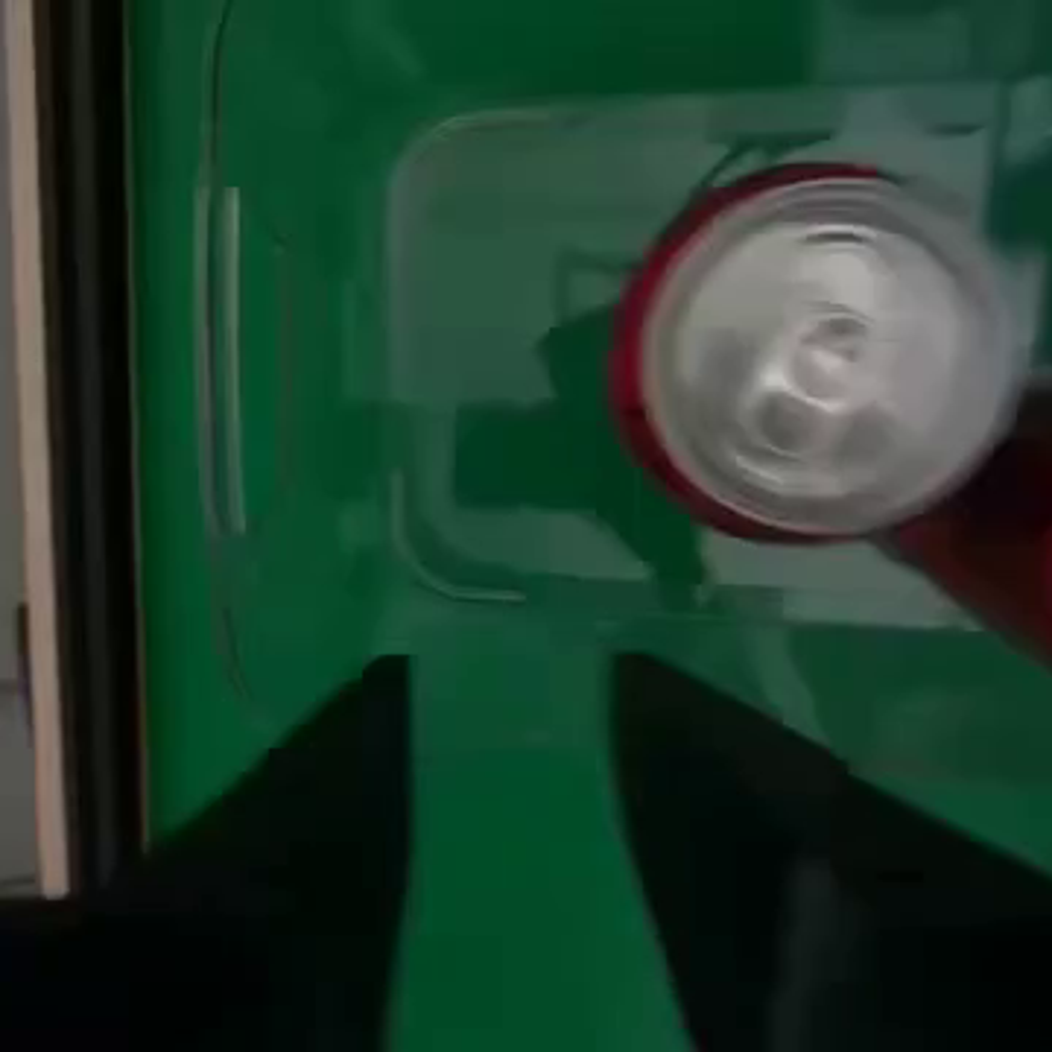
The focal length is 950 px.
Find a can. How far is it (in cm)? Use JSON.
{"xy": [822, 349], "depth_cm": 14.7}
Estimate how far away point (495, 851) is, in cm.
31.1
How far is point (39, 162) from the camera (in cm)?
27.8
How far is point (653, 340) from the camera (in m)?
0.153
